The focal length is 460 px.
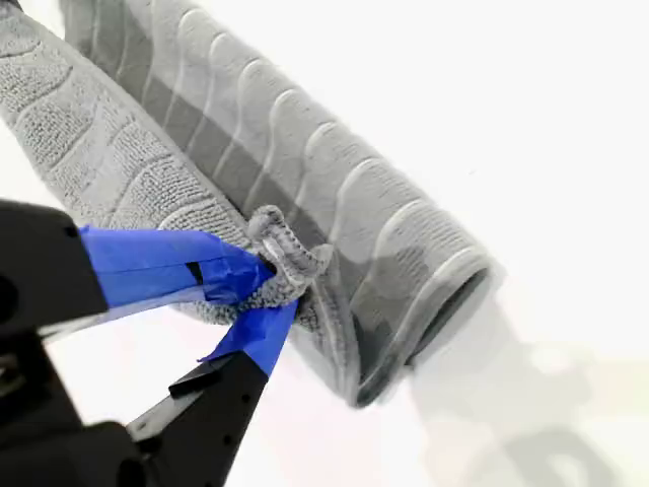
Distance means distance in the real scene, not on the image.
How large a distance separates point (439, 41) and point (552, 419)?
0.468ft

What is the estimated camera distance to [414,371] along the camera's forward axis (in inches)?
7.72

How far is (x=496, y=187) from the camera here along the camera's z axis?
6.44 inches

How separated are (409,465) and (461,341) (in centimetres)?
6.8

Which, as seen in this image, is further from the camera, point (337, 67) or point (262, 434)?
point (262, 434)

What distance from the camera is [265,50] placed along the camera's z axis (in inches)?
8.55

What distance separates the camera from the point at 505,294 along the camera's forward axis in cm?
16.8

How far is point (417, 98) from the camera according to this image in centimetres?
17.6

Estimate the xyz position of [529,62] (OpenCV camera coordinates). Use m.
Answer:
(0.066, -0.059, 0.151)

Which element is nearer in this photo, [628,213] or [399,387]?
[628,213]

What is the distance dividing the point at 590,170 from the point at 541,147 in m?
0.017

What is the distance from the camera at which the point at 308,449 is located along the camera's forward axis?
24.3 cm

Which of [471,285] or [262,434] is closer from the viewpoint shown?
[471,285]

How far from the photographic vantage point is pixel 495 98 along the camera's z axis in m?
0.159

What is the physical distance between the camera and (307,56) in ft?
0.669

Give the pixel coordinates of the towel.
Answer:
[304,153]

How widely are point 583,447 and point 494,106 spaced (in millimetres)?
123

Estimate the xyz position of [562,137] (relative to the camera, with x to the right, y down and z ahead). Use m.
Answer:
(0.076, -0.034, 0.149)
